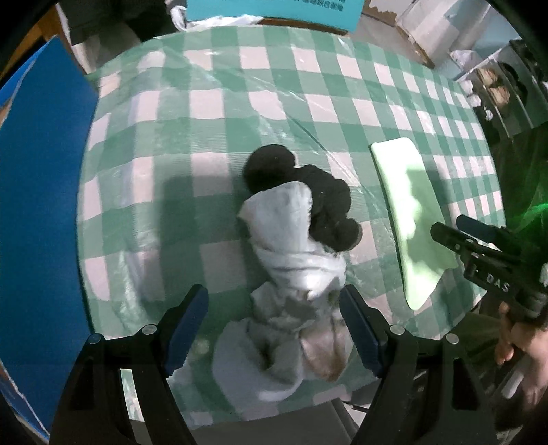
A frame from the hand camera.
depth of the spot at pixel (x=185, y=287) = 13.3 centimetres
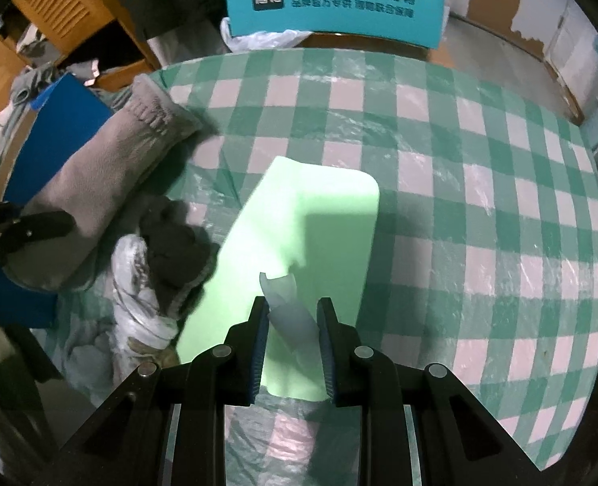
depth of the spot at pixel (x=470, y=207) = 16.1 centimetres
